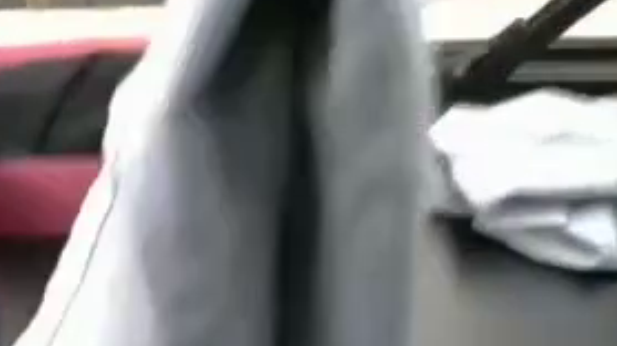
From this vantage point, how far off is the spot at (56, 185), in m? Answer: About 0.464 m.
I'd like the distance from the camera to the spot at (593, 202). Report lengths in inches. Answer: The depth is 18.6 in.
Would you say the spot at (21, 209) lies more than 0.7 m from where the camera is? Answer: No
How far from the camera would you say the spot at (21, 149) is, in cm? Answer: Estimated at 47.6 cm.
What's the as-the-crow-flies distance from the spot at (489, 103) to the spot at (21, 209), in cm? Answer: roughly 37.5 cm
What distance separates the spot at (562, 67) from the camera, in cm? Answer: About 63.7 cm from the camera.
